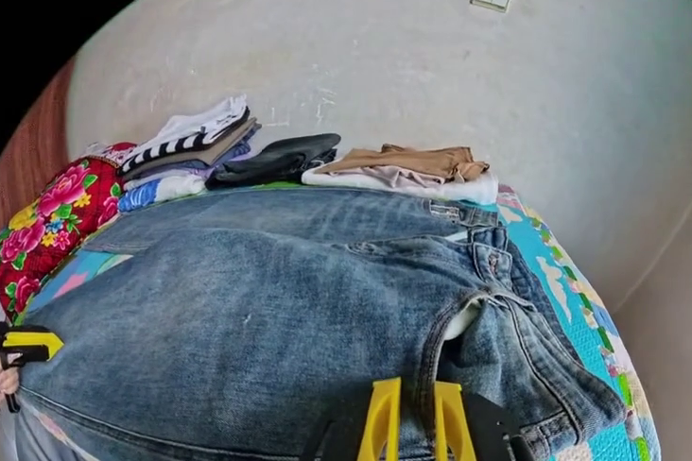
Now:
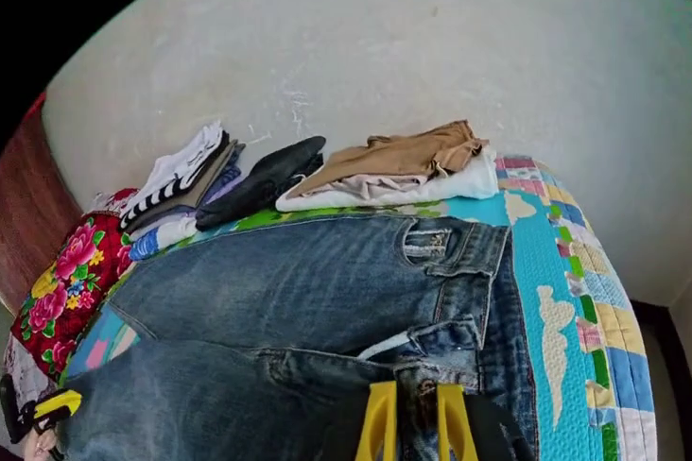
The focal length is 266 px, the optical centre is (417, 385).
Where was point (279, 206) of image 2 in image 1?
[304, 178]
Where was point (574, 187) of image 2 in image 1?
[540, 213]
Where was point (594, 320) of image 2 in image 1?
[574, 280]
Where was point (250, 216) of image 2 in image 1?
[267, 184]
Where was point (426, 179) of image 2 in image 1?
[445, 181]
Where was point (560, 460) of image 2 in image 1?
[581, 340]
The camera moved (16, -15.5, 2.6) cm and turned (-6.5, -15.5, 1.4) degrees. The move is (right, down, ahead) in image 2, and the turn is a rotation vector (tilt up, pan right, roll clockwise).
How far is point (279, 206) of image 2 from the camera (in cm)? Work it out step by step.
Same point in image 1: (304, 178)
Lens distortion: too large to triangulate
Depth by eye ≈ 47.3 cm
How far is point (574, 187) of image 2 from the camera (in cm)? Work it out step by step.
Same point in image 1: (540, 213)
Lens distortion: too large to triangulate
Depth by eye ≈ 62.0 cm
